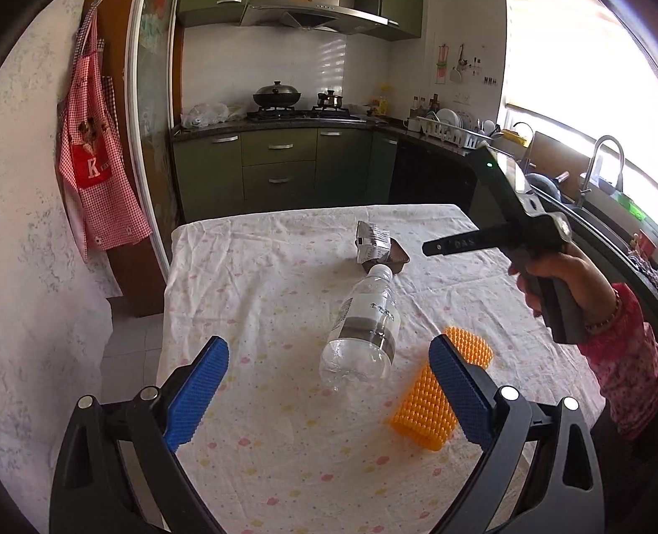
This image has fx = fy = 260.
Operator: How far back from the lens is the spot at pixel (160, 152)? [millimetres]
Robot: 969mm.
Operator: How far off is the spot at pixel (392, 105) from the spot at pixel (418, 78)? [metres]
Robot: 0.378m.
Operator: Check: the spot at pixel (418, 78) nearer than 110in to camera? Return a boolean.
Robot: True
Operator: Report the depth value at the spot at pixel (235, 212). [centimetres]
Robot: 152.5cm.
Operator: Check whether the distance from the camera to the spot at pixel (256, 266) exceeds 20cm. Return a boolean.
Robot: True
